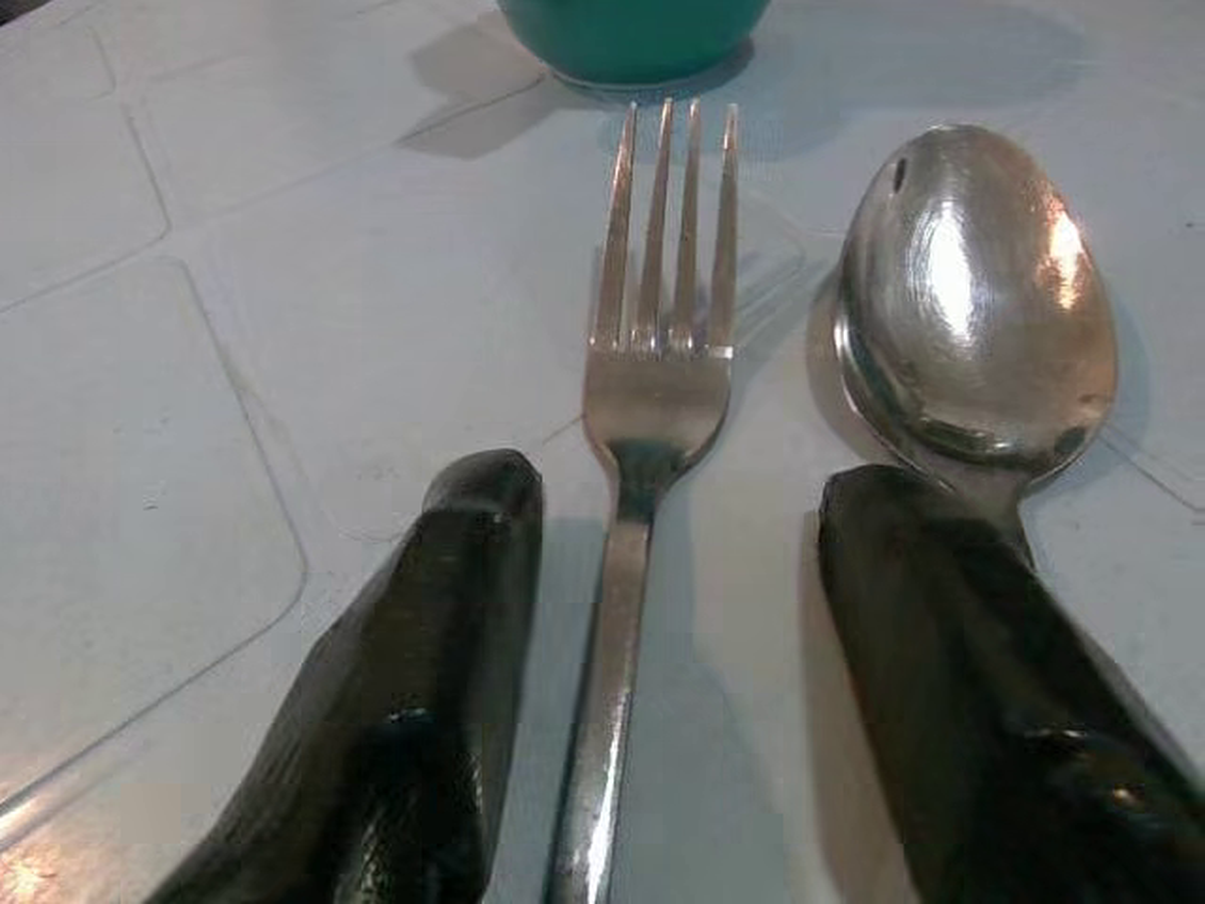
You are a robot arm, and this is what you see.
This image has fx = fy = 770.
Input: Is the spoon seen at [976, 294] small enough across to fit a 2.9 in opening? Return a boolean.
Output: true
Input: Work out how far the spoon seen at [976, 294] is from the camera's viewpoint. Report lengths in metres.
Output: 0.111 m
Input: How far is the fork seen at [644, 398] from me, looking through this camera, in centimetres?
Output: 12.4 cm
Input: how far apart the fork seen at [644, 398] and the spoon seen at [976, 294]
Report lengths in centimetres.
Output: 5.1 cm
